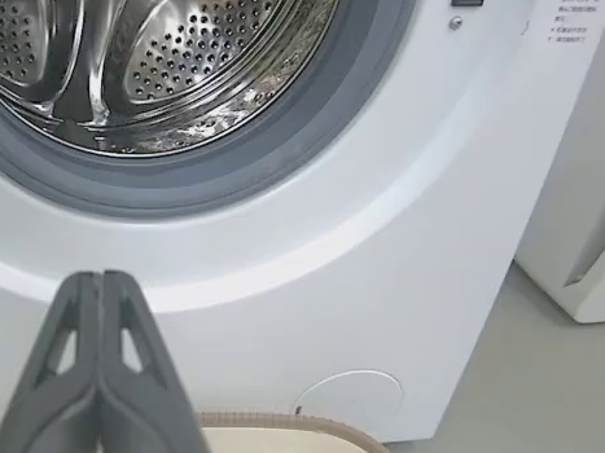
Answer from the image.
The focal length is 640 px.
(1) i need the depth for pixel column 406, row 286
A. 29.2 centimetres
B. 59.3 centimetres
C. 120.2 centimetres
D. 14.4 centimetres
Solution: B
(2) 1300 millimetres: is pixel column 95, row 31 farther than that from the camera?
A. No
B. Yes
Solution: A
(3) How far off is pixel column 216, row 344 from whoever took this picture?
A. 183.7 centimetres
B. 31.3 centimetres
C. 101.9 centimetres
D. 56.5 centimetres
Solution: D
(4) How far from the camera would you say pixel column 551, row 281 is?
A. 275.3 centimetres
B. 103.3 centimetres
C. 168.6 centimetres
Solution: B
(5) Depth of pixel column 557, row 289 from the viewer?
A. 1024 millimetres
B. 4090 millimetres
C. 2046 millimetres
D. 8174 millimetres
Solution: A
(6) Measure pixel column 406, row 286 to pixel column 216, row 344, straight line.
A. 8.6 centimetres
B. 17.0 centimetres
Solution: B
